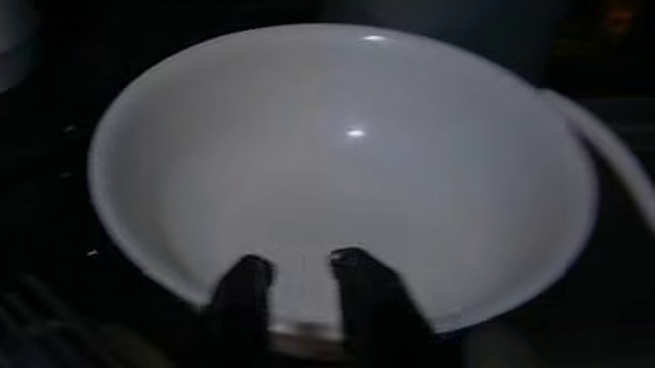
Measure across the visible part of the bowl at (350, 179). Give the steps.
True size ≈ 15.2 cm
Edges: (105, 224), (576, 139)
Apparent size = sqrt((576 - 105)^2 + (224 - 139)^2) = 479 px
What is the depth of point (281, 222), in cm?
24.4
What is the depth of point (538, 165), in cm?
22.2
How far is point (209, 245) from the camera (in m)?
0.226
